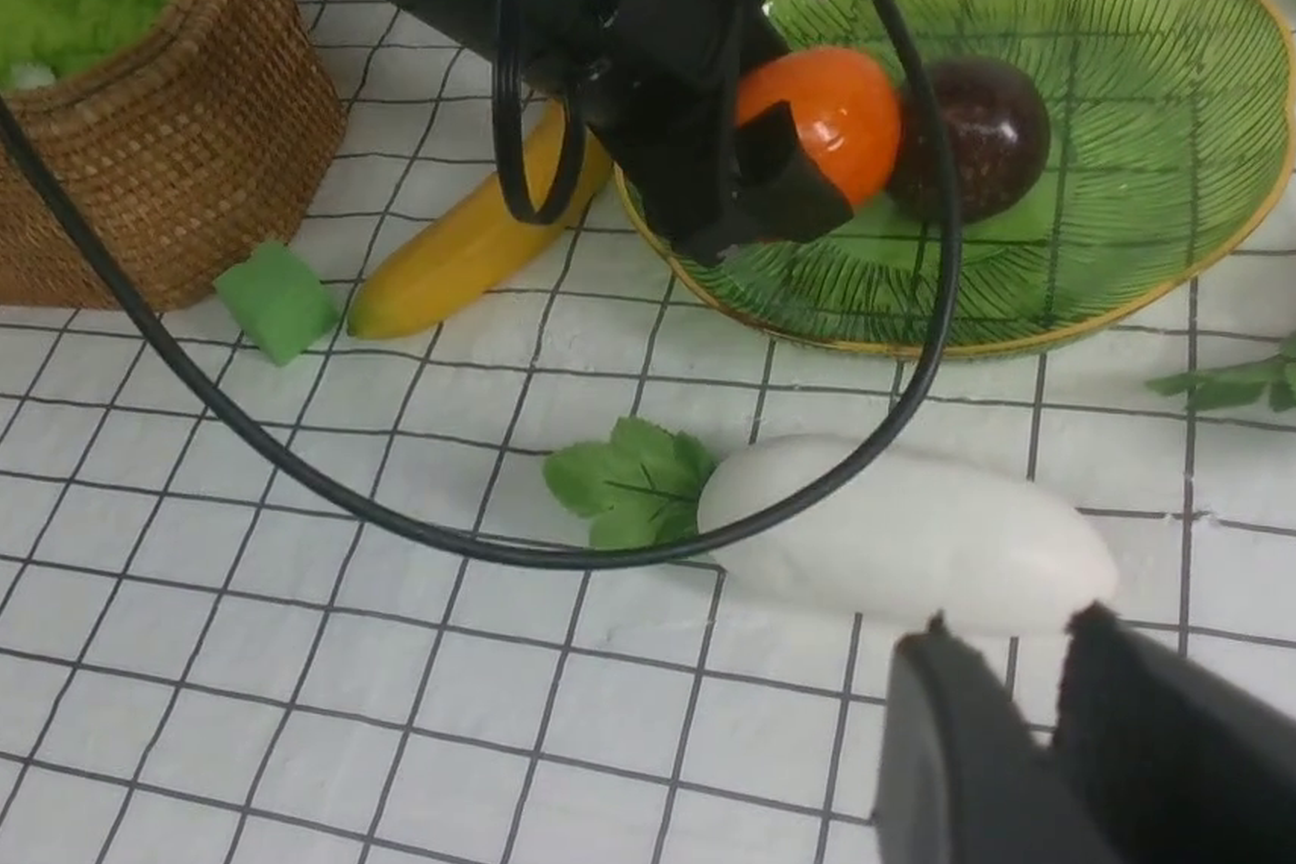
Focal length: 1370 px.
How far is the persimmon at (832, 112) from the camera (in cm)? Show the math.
True size: about 5.5 cm
Opposite edges: (767, 65), (894, 157)
Apparent size = sqrt((894 - 767)^2 + (157 - 65)^2) = 157 px
Depth = focal length * true size / apparent size = 1370 * 5.5 / 157 = 48.0 cm
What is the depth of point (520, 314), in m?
0.582
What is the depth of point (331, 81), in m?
0.681
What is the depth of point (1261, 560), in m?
0.432
